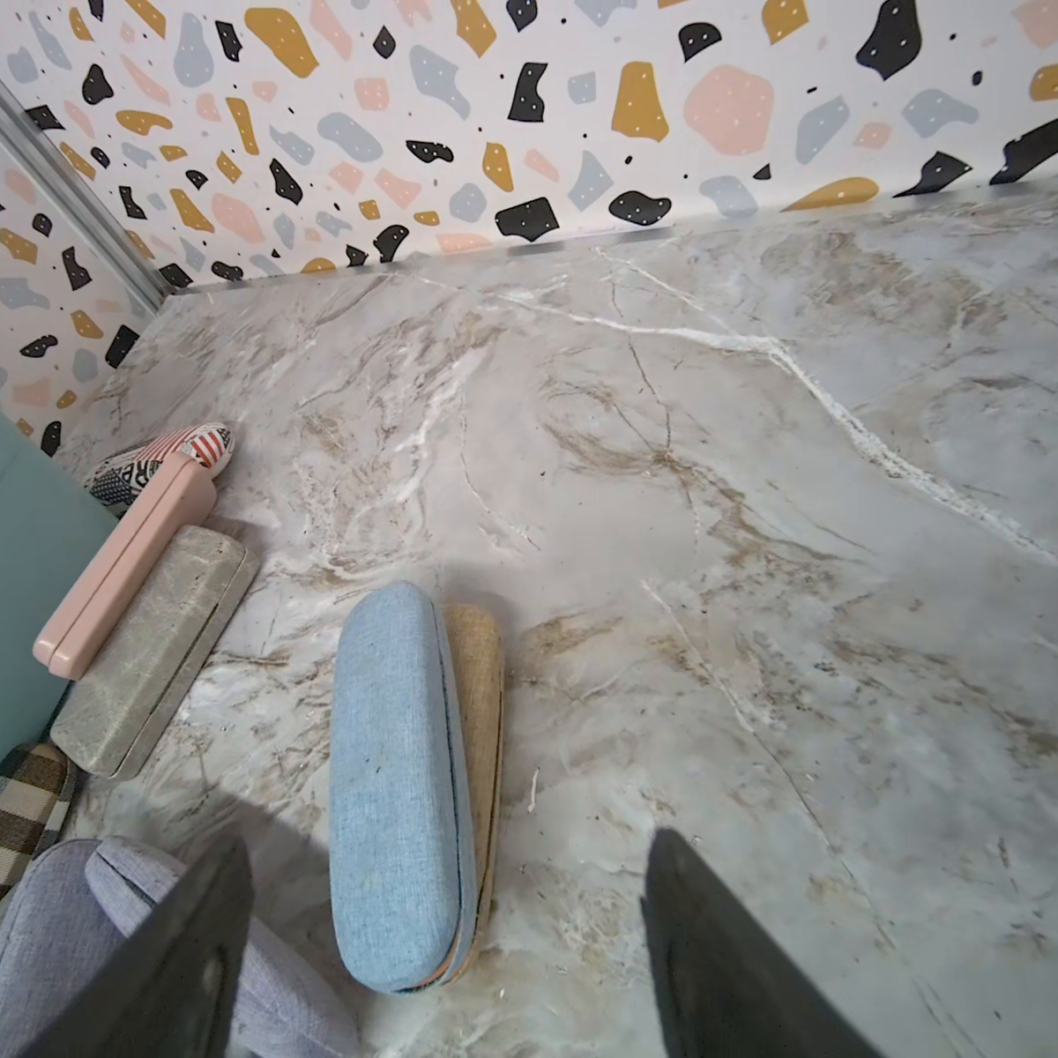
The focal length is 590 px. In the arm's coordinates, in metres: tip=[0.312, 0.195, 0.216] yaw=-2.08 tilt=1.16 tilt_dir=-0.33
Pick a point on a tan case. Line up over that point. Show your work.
Tan case: pixel (478, 714)
Where the gripper would land: (632, 961)
Offset right in the image ≈ -0.051 m
Offset up in the image ≈ 0.089 m
Image right, in the arm's axes = (cos(yaw), sin(yaw)) = (cos(-2.08), sin(-2.08)) = (-0.487, -0.873)
Image up, in the arm's axes = (-sin(yaw), cos(yaw)) = (0.873, -0.487)
Move = offset right × image right + offset up × image up = -0.051 × (-0.487, -0.873) + 0.089 × (0.873, -0.487) = (0.103, 0.001) m
New position = tip + move = (0.312, 0.195) + (0.103, 0.001) = (0.415, 0.196) m
Length of the move = √(0.103² + 0.001²) = 0.103 m
Lined up before moving (within 0.02 m)? 0.103 ≥ 0.02, so no
